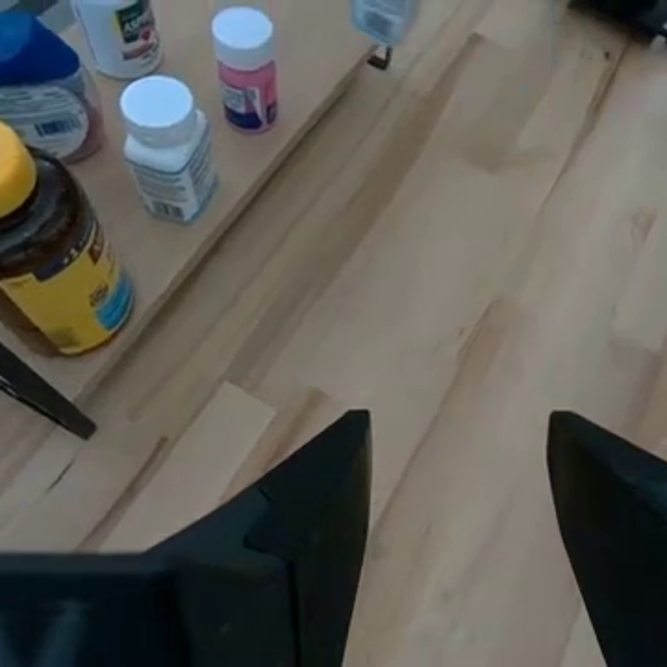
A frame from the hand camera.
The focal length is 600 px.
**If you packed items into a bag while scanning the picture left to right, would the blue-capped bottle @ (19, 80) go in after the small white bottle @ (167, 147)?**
No

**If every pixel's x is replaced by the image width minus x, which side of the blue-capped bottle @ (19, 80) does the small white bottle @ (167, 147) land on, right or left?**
Left

